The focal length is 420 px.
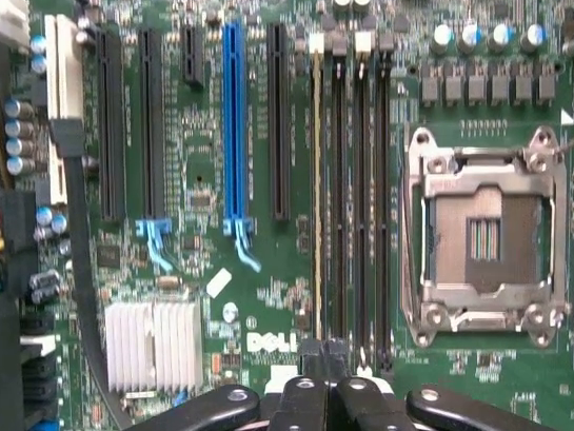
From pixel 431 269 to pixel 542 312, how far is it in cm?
5.5

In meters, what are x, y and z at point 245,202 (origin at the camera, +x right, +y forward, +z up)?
(-0.019, 0.198, 0.006)

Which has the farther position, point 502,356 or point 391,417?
point 502,356

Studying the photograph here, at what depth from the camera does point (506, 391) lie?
194 millimetres

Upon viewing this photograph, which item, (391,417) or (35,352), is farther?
(35,352)

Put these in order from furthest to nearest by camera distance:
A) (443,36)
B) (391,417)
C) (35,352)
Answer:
(35,352)
(443,36)
(391,417)

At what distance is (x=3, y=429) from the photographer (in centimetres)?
18.1

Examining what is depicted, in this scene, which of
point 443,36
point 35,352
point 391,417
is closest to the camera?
point 391,417

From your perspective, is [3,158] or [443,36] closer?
[443,36]

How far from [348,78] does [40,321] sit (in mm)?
192

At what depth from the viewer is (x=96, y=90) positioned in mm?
208

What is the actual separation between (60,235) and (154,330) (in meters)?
0.068

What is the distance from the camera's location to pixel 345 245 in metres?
0.196

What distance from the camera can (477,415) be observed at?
0.295 feet

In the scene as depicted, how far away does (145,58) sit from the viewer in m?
0.197

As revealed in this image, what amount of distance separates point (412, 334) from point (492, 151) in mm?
94

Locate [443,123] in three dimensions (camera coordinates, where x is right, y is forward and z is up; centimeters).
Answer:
(7.4, 19.3, 4.3)

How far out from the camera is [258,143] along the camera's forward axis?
20.1 cm

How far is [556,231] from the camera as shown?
18.7 cm

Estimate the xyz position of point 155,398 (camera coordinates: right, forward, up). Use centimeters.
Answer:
(-6.6, 20.9, -9.2)

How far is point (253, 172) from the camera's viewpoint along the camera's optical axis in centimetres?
20.2

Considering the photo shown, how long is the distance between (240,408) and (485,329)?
0.462 ft

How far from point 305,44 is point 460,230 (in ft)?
0.375
